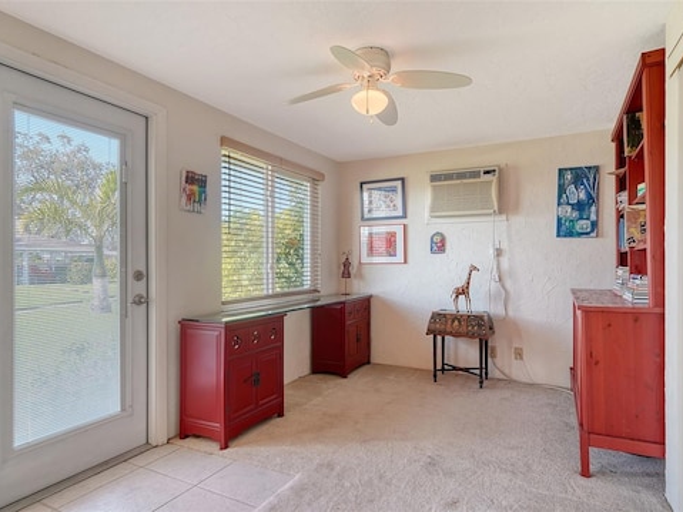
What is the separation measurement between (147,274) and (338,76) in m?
1.71

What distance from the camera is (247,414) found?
102 inches

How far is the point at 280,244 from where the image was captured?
3.65m

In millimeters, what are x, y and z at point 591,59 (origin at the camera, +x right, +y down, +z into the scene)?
(1399, -1100, 2079)

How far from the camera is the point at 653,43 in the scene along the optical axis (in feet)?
6.21

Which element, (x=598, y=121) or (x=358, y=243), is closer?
(x=598, y=121)

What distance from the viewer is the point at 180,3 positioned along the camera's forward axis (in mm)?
1713

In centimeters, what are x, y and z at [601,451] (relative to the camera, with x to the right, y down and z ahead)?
(159, 119, 226)

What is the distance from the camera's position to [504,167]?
3.63m

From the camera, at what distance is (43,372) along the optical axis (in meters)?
2.01

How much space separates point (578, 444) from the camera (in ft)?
7.65

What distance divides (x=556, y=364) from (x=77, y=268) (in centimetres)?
372

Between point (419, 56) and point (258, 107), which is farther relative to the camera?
point (258, 107)

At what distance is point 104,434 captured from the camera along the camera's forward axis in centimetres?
227

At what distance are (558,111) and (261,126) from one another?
237 cm

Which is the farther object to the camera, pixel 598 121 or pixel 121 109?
pixel 598 121

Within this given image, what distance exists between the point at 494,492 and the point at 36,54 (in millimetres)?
3092

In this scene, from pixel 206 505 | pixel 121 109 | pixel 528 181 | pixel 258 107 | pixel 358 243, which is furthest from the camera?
pixel 358 243

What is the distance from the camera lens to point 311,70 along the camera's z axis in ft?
7.49

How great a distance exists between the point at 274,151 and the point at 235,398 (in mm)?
2120

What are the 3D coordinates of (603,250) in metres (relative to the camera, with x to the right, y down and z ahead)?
(2.29, -0.05, 3.22)

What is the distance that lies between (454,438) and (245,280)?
1986mm

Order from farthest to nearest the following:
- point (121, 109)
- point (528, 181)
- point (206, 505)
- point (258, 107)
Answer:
point (528, 181), point (258, 107), point (121, 109), point (206, 505)
